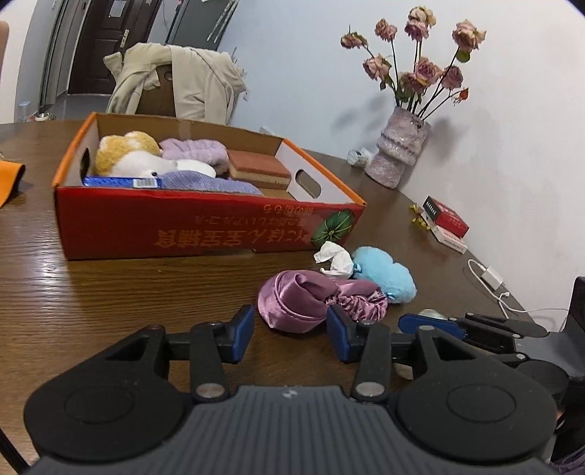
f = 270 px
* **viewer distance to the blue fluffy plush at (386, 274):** 11.6 inches
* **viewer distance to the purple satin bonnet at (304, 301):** 7.7 inches
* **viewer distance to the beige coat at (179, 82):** 34.2 inches
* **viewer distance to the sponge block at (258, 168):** 15.9 inches
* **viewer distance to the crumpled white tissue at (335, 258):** 12.5 inches
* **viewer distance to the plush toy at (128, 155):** 10.0 inches
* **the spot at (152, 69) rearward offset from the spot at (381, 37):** 7.3 inches
